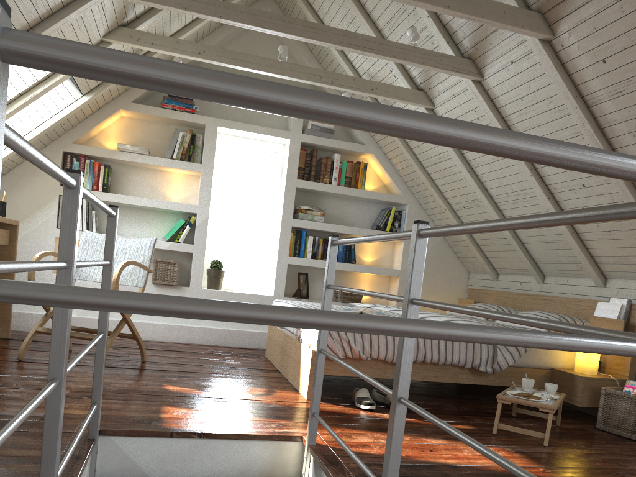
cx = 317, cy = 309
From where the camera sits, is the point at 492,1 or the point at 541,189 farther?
the point at 541,189

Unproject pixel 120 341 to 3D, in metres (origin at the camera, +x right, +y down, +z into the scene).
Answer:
(-1.49, 0.24, 4.12)

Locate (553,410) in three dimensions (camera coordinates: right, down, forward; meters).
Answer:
(1.09, 0.47, 2.53)

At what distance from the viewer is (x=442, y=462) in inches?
83.2

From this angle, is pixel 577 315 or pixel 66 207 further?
pixel 577 315

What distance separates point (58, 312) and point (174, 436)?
1.08m

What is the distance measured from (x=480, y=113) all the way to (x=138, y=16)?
212cm

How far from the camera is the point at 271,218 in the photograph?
190 inches

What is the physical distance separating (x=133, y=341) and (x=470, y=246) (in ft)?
9.34

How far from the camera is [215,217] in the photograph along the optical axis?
476 cm

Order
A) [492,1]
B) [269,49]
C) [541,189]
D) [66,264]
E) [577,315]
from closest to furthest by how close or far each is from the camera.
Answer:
1. [66,264]
2. [492,1]
3. [541,189]
4. [577,315]
5. [269,49]

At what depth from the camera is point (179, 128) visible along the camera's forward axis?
4543mm

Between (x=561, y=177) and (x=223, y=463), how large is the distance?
2.45 meters

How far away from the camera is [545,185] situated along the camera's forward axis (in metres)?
3.31

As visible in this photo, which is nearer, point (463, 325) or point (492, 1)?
point (463, 325)

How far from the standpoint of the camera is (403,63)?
3.00m

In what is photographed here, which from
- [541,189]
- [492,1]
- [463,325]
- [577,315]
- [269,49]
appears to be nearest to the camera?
[463,325]

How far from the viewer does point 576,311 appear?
357 centimetres

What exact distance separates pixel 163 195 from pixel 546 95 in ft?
9.92

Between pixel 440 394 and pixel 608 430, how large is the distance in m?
0.96

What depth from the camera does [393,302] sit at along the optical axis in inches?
198

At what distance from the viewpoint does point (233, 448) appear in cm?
219

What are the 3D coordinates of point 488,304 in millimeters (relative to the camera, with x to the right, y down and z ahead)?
(1326, -43, 4247)
